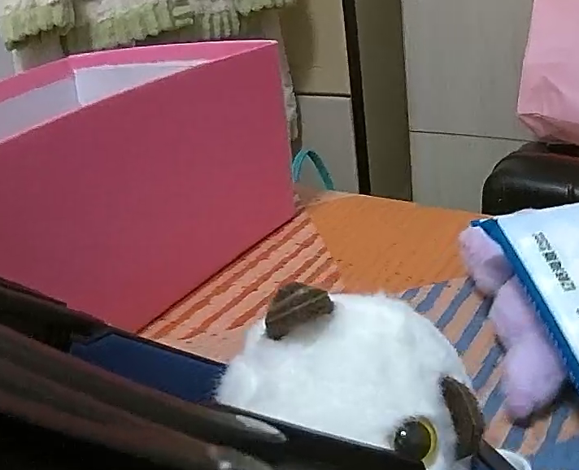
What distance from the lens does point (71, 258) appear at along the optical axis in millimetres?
242

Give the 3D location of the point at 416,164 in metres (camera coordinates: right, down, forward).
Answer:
(0.232, -0.132, 1.096)

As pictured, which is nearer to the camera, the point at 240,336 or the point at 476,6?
the point at 240,336

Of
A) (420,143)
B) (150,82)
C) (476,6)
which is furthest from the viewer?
(420,143)

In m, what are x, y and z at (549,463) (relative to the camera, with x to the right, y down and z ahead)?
(0.084, 0.073, 0.173)

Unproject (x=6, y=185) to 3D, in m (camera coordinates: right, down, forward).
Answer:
(-0.106, -0.021, 0.209)

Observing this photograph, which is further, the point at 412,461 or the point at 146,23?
the point at 146,23

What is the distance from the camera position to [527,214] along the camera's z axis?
208 millimetres

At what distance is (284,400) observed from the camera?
0.114 m

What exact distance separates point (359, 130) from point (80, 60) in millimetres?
523

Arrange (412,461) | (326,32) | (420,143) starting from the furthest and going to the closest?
(326,32), (420,143), (412,461)

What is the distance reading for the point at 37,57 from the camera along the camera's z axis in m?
0.925

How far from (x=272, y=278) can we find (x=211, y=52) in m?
0.153

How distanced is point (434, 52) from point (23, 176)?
2.931ft

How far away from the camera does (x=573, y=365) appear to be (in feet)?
0.557

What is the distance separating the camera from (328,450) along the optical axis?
8.8 cm

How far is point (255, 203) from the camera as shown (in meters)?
0.344

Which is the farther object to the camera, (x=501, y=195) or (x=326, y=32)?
(x=326, y=32)

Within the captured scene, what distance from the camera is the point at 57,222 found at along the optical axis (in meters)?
0.232

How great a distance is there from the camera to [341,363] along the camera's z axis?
115 mm

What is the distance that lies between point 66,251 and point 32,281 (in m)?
0.020

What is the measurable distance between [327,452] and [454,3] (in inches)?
38.55

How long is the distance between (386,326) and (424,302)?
0.525 feet
